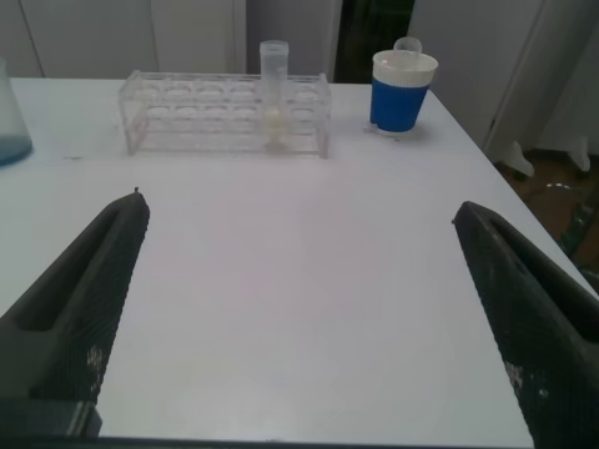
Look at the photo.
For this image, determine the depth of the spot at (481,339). The estimated depth of the spot at (481,339) from the camera is 30.1 cm.
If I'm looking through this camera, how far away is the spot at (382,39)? The camera is separated from the spot at (382,39) by 253.6 cm.
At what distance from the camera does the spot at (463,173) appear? The distance between the lens and the spot at (463,173) is 47.6 cm.
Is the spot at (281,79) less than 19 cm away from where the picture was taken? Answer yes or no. no
